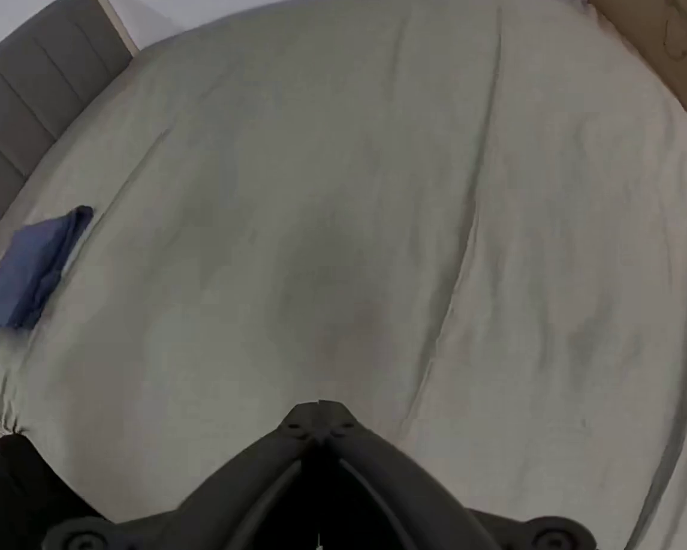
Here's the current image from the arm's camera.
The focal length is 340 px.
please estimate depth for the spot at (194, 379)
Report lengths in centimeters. 27.8 centimeters.
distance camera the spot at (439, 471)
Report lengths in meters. 0.215 meters.
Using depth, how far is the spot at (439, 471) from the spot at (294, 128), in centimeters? 41.9 centimeters.
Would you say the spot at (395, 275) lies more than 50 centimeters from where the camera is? Nope.
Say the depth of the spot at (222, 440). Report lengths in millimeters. 248 millimeters.
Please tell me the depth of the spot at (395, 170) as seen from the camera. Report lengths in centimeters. 35.4 centimeters.
